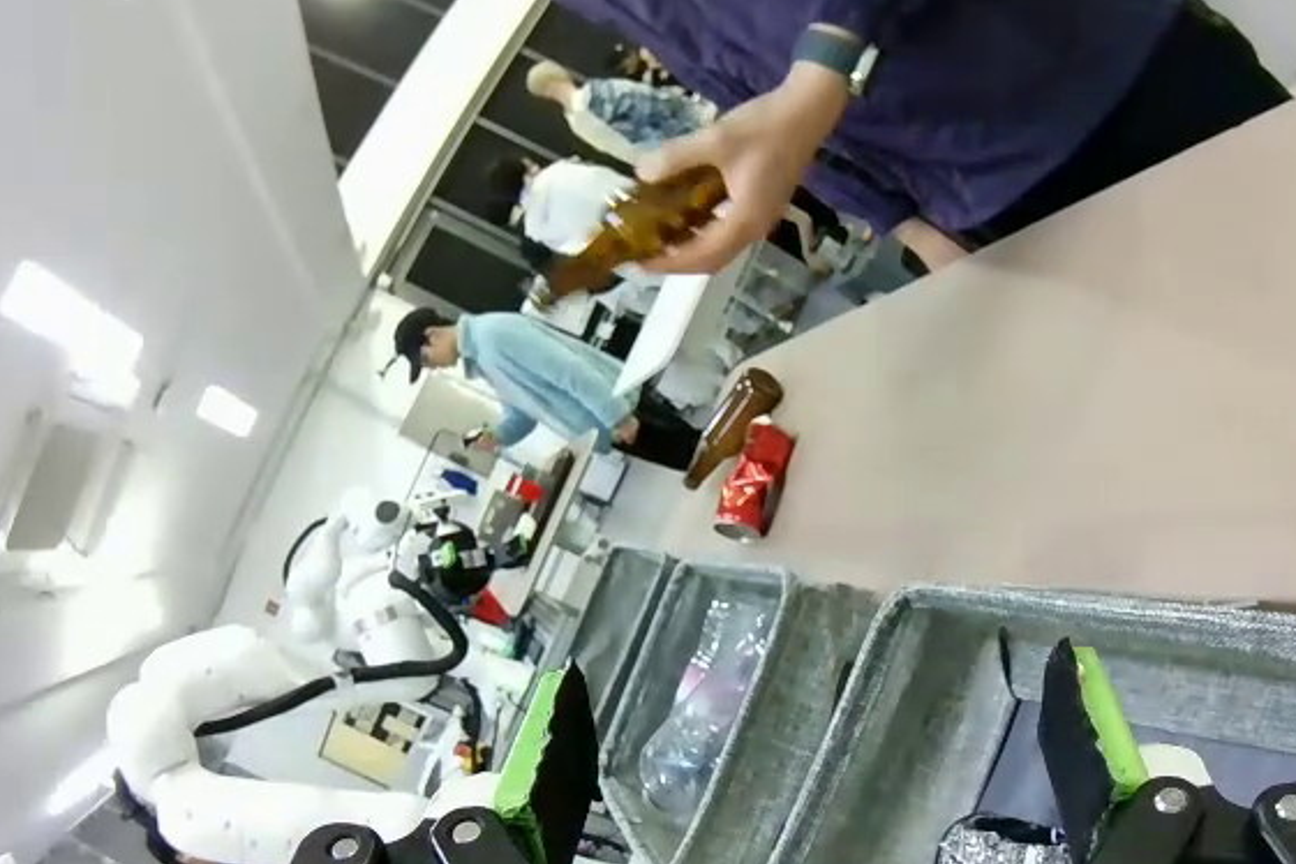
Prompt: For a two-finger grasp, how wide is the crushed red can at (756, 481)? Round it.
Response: 6 cm

